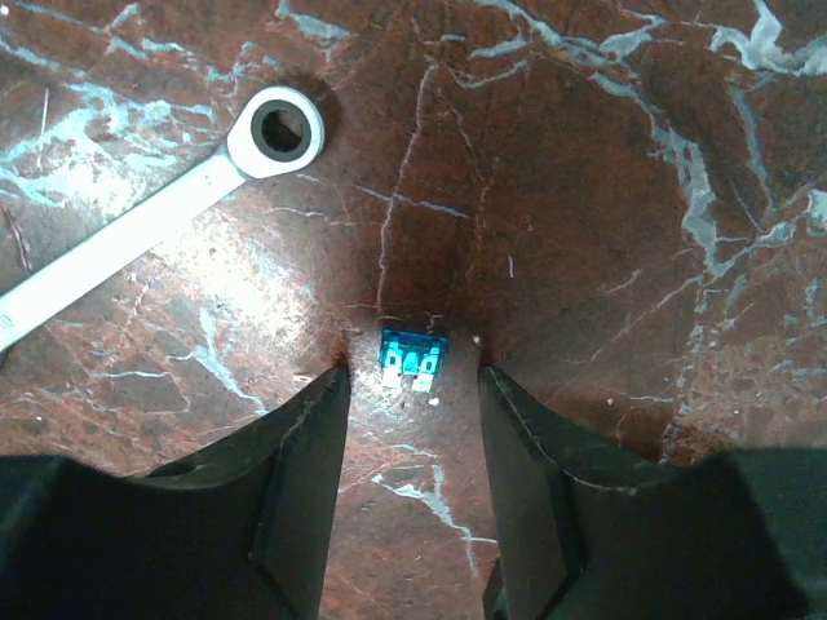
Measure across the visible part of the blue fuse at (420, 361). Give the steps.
Physical size ~ 1.8 cm
Edge pixels: (380, 356), (442, 365)
Size in pixels = sqrt((442 - 380)**2 + (365 - 356)**2) = 63 px
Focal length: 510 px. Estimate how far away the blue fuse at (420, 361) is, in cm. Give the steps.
Distance = focal length * physical size / size in pixels = 510 * 1.8 / 63 = 14.6 cm
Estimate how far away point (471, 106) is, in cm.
11.8
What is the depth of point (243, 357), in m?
0.15
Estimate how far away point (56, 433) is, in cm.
15.8
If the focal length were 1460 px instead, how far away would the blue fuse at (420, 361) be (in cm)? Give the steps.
Distance = focal length * physical size / size in pixels = 1460 * 1.8 / 63 = 41.7 cm
